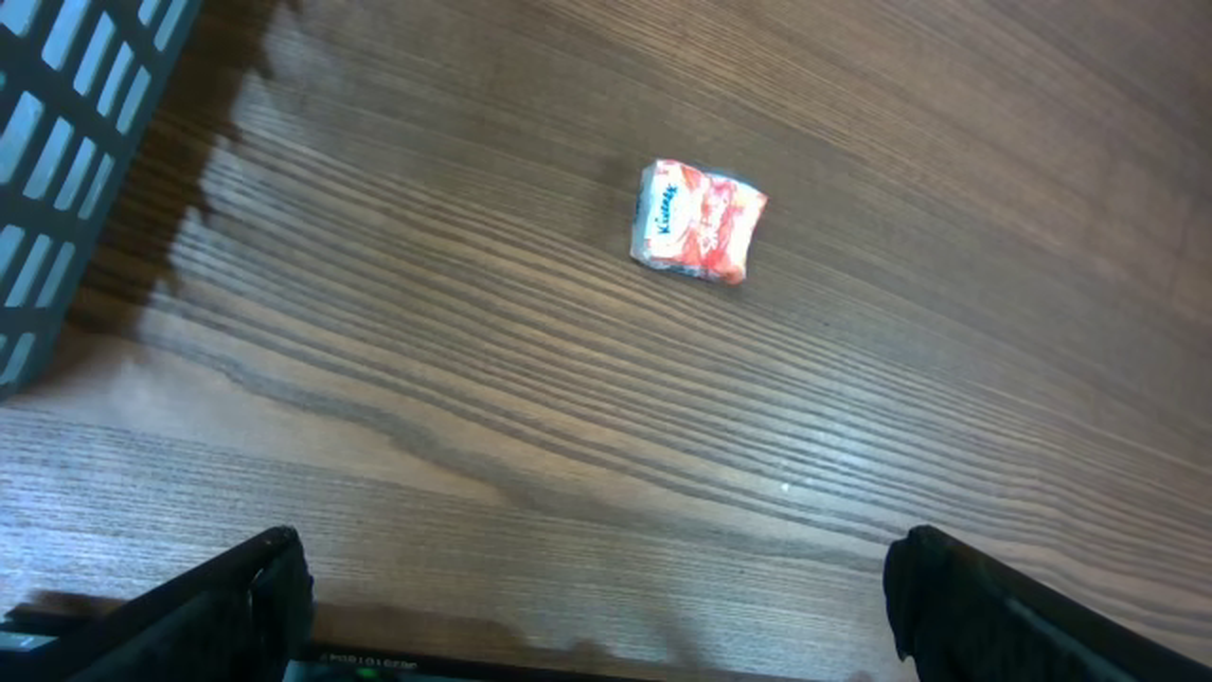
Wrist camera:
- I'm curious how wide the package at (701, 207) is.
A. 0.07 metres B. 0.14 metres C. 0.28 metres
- A.
